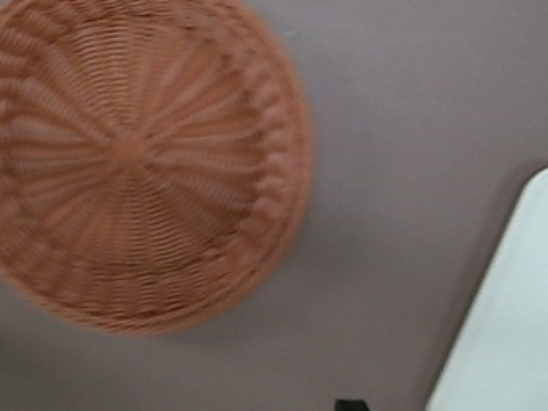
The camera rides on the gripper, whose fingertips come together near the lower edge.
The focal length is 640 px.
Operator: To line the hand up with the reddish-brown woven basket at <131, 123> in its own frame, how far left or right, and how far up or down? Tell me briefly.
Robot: Go 4.2 cm left and 5.8 cm up.
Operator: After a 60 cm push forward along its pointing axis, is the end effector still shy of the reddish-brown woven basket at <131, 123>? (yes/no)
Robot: no
